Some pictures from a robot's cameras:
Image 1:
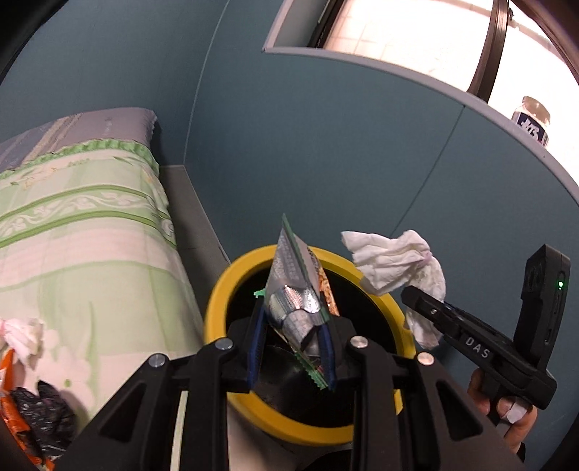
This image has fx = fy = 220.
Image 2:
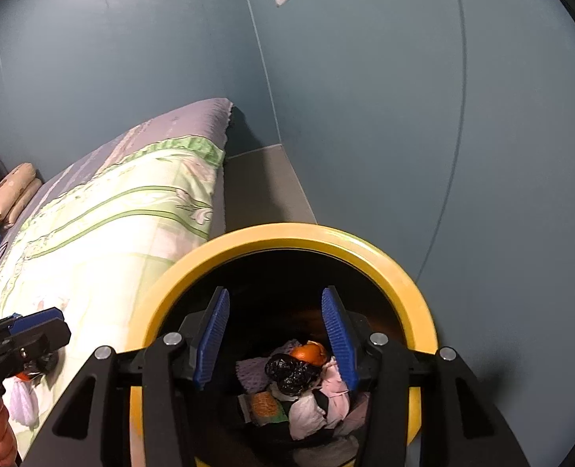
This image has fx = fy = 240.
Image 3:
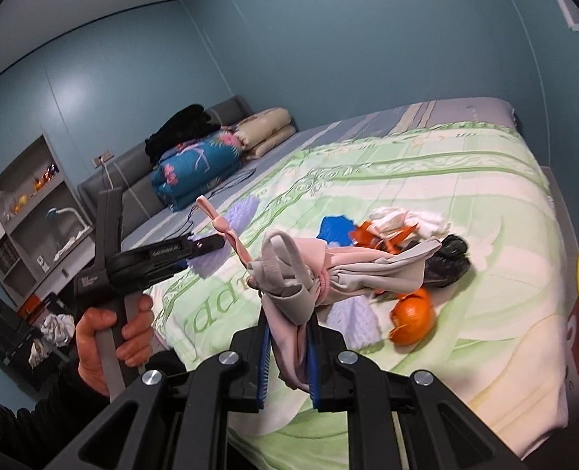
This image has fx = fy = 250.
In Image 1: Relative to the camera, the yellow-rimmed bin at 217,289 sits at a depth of 0.224 m.
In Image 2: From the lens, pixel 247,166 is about 1.536 m away.
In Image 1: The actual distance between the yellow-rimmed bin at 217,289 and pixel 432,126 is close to 0.389 m.
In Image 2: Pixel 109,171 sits 0.602 m from the camera.
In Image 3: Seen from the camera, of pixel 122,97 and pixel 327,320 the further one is pixel 122,97.
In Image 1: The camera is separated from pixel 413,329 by 0.170 m.
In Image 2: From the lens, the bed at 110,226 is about 0.366 m away.
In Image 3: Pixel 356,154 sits 0.797 m from the camera.
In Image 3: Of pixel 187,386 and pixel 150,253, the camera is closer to pixel 187,386.
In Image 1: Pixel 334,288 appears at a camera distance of 0.352 m.
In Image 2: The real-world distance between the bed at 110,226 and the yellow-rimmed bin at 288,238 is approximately 0.346 m.
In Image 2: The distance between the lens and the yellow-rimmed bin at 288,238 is 0.260 m.
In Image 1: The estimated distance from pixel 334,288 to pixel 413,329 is 0.186 m.
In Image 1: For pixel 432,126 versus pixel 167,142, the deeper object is pixel 167,142.
